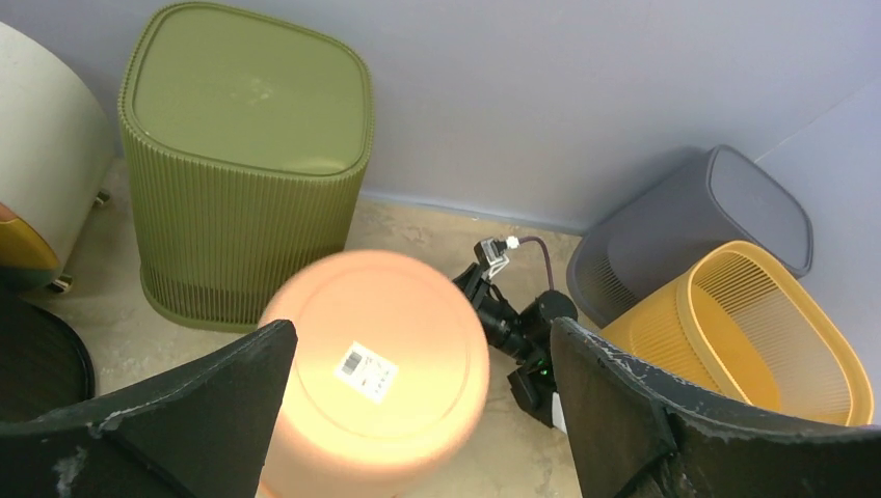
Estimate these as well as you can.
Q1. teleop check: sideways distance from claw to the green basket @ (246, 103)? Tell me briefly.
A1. Should be 6.4in left.

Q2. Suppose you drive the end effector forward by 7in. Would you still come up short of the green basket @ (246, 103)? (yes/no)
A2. Yes.

